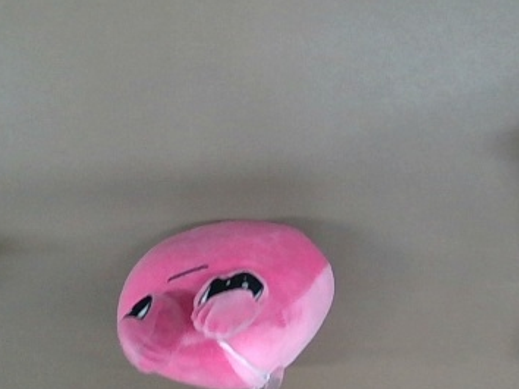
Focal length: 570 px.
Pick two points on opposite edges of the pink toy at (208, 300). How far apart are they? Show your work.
Physical size ≈ 16.7 cm
Endpoints: (123, 286), (322, 319)
Apparent size = √((322 − 123)² + (319 − 286)²) = 202 px
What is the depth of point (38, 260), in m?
0.58
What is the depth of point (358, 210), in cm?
55.4
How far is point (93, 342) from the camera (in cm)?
59.6
